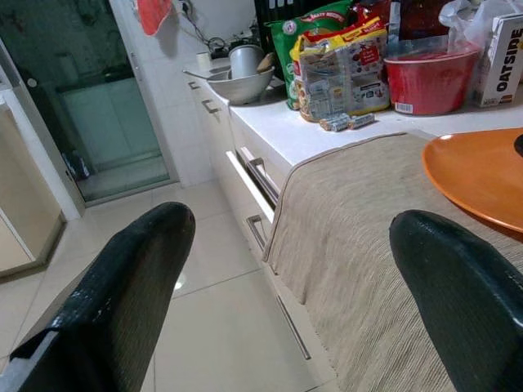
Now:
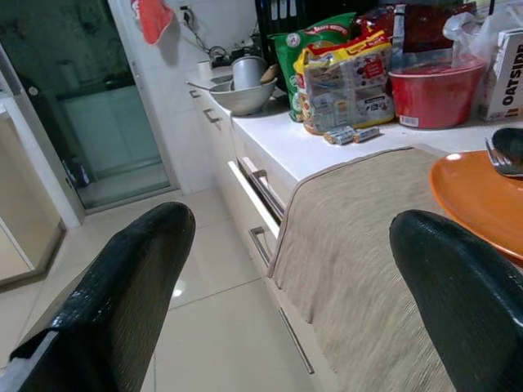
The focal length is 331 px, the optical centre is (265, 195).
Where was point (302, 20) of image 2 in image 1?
[299, 8]
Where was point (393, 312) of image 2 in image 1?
[380, 286]
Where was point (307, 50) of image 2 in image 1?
[303, 36]
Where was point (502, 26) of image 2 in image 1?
[497, 11]
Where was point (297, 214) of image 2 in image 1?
[291, 197]
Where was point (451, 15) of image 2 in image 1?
[447, 1]
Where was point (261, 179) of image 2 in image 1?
[258, 167]
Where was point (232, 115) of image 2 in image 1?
[230, 104]
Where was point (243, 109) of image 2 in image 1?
[240, 98]
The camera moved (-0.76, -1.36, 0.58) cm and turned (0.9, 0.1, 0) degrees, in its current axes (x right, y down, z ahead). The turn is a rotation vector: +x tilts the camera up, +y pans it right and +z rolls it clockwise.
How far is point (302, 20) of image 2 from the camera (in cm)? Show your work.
Same point in image 1: (299, 8)
Lens distortion: small
Corrected for the turn = (299, 8) rotated by (-0.9, -0.1, 0) degrees = (298, 15)
Disparity in y = 15 - 20 = -5 px, too small to triangulate
Depth ~ 62.6 cm
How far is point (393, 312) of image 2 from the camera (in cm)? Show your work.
Same point in image 1: (380, 286)
Lens distortion: small
Corrected for the turn = (380, 286) rotated by (-0.9, -0.1, 0) degrees = (380, 292)
Disparity in y = 292 - 312 = -20 px
Pixels from centre = 292 - 195 = 97 px
Depth = (focal length * move down - pixels from centre * move ahead) / disparity = (331 * (-1.36) - 97 * 0.58) / (-20) = (-450.16 - 56.26) / (-20) = -506.42 / (-20) = 25.3 cm
